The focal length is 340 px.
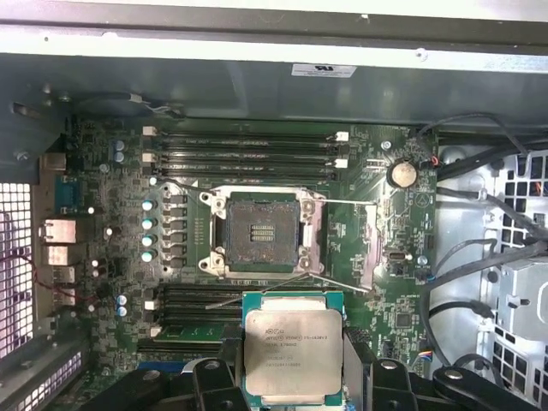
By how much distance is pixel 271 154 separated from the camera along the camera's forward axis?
27.5 cm

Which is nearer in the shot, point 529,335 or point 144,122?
point 529,335

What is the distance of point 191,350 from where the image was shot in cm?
28.0

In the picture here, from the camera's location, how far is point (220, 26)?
4.86 inches

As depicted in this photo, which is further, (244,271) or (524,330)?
(244,271)

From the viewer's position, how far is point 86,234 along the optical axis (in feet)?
0.869

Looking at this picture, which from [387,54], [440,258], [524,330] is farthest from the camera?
[440,258]

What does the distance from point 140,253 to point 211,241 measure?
0.198 ft

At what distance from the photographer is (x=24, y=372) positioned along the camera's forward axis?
0.718ft

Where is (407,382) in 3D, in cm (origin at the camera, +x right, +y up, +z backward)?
(3.9, -5.0, -9.7)

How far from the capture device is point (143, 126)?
27.4cm

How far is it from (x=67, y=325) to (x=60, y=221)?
90 millimetres

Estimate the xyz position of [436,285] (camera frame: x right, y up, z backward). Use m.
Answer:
(0.124, -0.058, -0.256)

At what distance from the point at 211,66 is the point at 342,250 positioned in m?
0.182

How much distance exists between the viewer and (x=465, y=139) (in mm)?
294

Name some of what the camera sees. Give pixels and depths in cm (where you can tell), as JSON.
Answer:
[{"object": "thin wire levers", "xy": [342, 202]}, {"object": "cpu", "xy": [294, 350], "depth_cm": 14.6}, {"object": "small white sticker", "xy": [322, 71], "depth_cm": 16.5}, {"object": "socket", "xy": [261, 229], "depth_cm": 27.7}, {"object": "motherboard", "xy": [111, 247], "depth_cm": 27.8}]

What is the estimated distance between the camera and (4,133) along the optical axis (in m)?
0.183

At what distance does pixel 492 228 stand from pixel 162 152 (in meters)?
0.291
